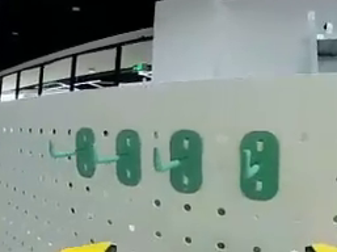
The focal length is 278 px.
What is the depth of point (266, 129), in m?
0.173
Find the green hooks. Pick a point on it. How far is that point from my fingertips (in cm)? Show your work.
Where the fingertips would meet: pixel (228, 231), depth ≈ 12.8 cm
Green hooks: pixel (185, 160), depth ≈ 19.4 cm
Ahead = object depth - fingertip depth = 19.4 - 12.8 = 6.6 cm
Right of the fingertips ≈ -2.5 cm
Down from the fingertips ≈ -2.5 cm
Straight-line distance = √(ahead² + right² + down²) = √(6.6² + (-2.5)² + (-2.5)²) = 7.5 cm
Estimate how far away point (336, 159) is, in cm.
15.5
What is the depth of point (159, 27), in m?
2.978
